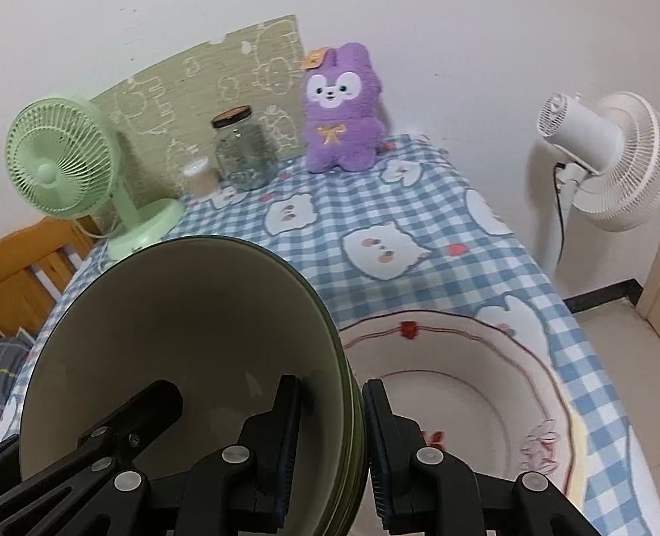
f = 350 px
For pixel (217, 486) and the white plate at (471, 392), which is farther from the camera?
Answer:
white plate at (471, 392)
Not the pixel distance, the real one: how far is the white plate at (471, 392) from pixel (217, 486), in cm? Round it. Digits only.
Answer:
17
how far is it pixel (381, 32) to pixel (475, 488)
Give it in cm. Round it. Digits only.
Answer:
66
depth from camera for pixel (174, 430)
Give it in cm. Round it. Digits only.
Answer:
13
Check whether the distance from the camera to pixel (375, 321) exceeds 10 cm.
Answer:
yep
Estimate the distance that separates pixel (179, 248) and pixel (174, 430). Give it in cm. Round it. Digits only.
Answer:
8
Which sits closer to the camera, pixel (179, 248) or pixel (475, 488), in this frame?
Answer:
pixel (475, 488)
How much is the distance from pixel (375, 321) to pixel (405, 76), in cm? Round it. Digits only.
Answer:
53
